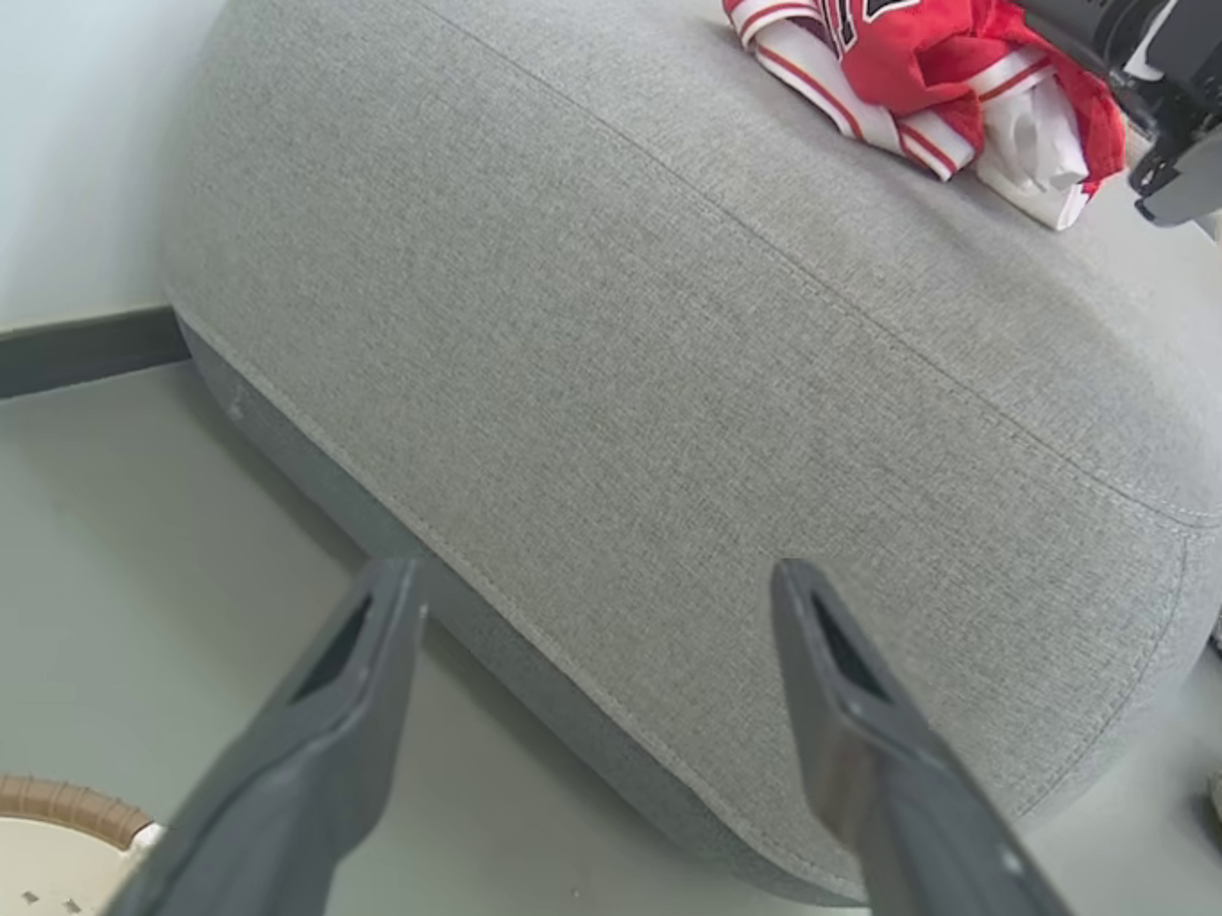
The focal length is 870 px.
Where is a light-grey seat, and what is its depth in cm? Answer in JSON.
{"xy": [621, 339], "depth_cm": 34.9}
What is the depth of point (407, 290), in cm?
39.0
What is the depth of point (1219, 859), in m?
0.722
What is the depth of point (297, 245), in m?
0.413
